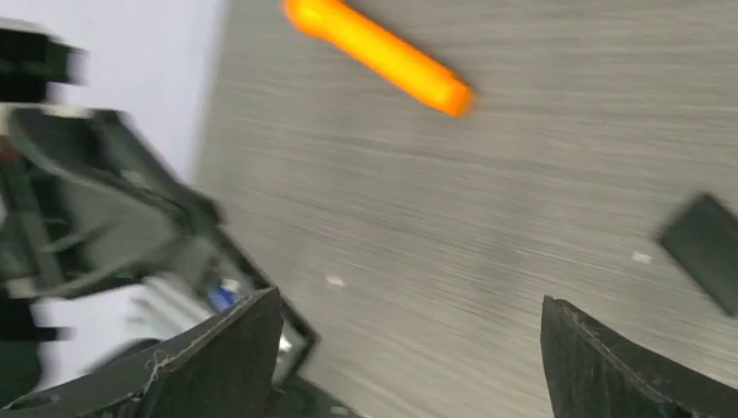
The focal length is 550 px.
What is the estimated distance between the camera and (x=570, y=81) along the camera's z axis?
360mm

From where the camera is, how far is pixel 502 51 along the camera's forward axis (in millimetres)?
403

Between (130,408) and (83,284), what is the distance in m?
0.224

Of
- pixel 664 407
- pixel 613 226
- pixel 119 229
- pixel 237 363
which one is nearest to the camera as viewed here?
pixel 664 407

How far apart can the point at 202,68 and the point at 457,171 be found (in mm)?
455

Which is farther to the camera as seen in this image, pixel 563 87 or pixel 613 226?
pixel 563 87

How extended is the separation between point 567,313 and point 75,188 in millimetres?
255

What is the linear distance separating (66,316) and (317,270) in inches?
16.51

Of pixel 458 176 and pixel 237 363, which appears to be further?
pixel 458 176

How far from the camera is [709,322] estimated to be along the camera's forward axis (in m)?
0.280

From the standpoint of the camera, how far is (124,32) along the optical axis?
0.715 metres

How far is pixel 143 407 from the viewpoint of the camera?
0.078 metres

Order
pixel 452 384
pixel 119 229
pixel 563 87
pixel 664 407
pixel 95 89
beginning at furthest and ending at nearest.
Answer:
pixel 95 89 → pixel 452 384 → pixel 563 87 → pixel 119 229 → pixel 664 407

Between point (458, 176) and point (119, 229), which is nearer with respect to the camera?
point (119, 229)

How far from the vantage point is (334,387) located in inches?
19.25

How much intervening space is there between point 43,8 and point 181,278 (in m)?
0.544

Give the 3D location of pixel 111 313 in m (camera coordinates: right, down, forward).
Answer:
(-0.356, 0.147, 0.785)

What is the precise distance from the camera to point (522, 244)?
1.213ft

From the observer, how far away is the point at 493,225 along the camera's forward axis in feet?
1.276

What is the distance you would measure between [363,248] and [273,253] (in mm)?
137

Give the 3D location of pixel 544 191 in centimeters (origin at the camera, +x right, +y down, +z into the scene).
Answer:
(12.0, -1.2, 36.3)

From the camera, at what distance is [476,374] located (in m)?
0.383

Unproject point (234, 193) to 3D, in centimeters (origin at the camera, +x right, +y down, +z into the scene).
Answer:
(-15.4, -1.6, 64.9)
